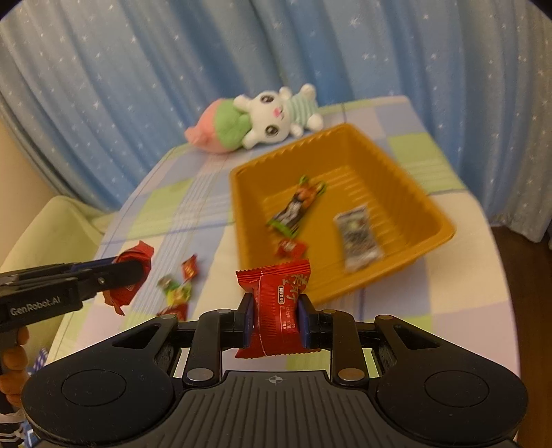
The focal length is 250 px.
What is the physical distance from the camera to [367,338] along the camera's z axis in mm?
85

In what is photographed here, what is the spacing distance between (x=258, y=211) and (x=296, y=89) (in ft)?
1.570

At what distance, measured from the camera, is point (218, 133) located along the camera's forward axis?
0.540 meters

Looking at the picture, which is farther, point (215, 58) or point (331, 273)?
point (215, 58)

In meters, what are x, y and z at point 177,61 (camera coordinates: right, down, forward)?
(-0.307, -0.560, 0.633)

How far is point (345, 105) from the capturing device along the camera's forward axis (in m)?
0.589

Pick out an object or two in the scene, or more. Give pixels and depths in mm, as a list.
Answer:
- grey pouch (358, 241): 284 mm
- blue curtain (172, 69): 655 mm
- small red sweet (292, 248): 323 mm
- checked cloth (407, 120): 454 mm
- dark bar (296, 206): 358 mm

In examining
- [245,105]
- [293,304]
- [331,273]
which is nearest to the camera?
[293,304]

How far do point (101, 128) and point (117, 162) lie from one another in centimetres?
22.9

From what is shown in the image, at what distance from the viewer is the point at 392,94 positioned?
578 mm

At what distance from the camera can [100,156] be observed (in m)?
1.016

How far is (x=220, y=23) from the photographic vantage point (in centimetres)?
48.2

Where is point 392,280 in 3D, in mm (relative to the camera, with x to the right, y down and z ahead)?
(130, 46, 264)

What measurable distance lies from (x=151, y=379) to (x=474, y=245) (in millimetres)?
330

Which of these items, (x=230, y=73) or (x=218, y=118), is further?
(x=230, y=73)

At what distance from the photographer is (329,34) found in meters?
0.539

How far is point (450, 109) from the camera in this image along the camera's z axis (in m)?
0.607

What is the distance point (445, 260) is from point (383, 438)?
10.85 inches
